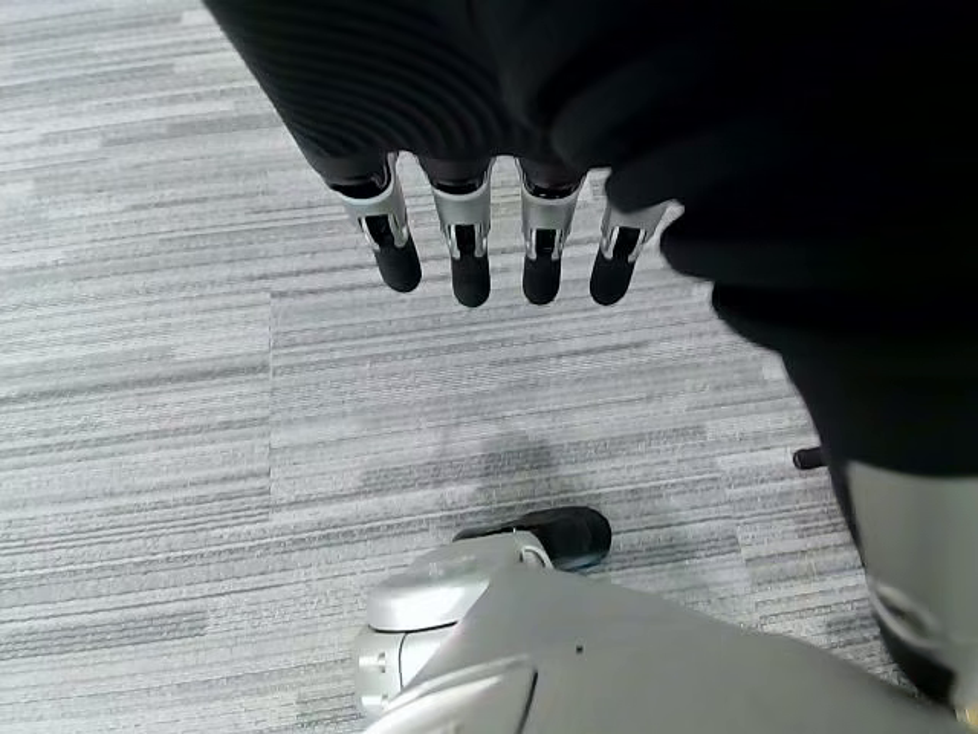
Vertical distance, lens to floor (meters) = 0.61
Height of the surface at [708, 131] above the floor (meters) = 0.56
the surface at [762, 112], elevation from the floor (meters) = 0.57
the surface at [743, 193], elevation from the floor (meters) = 0.56
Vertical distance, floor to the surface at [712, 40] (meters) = 0.57
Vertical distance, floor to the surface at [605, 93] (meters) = 0.56
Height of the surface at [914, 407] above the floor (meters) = 0.54
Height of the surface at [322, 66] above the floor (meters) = 0.56
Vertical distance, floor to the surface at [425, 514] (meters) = 0.00
